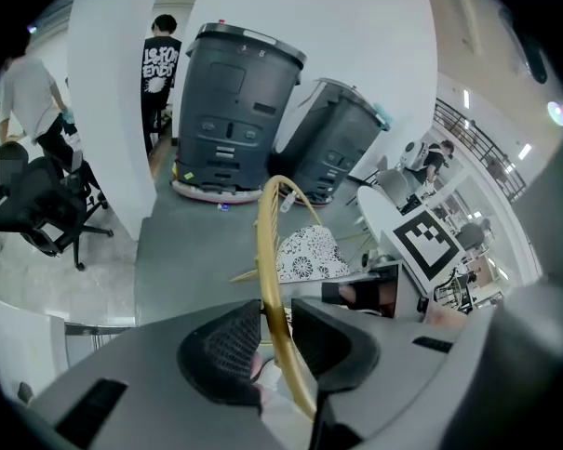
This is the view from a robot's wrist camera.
<question>What's the depth to the spot at (408,226)?</question>
<answer>Roughly 10.1 centimeters.</answer>
<question>The spot at (223,321) from the spot at (404,291), distance?</question>
<answer>Estimated: 12.9 centimeters.</answer>
<question>From the camera, how far is the spot at (391,302)?</question>
<answer>Its depth is about 9.6 centimeters.</answer>
<question>What's the depth of the spot at (390,265) in this frame?</question>
<answer>About 9.8 centimeters.</answer>
